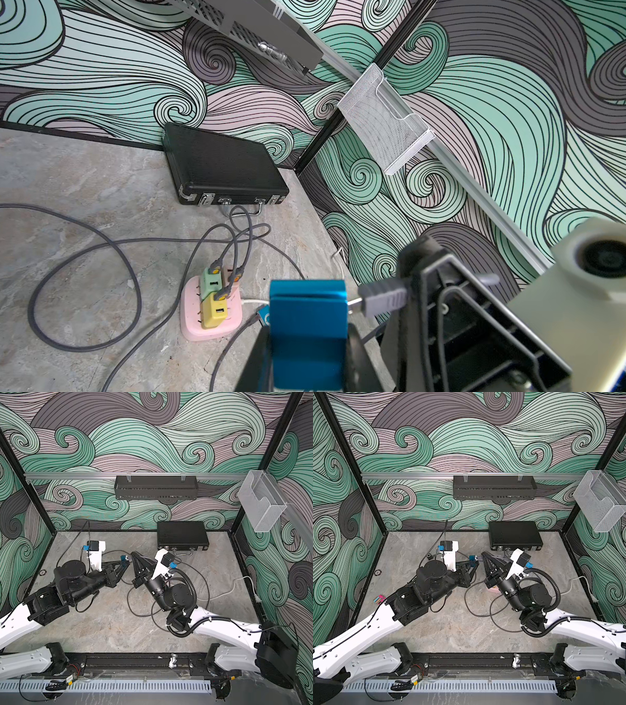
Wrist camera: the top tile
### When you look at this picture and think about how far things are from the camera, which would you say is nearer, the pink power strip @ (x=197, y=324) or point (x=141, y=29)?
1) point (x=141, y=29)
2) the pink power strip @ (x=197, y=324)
2

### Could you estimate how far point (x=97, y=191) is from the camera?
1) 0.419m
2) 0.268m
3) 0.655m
1

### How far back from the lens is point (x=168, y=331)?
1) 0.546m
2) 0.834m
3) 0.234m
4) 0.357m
4

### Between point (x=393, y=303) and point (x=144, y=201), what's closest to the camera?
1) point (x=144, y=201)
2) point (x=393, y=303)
2

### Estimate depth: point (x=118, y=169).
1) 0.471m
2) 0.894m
1

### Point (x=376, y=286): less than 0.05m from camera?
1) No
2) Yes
1

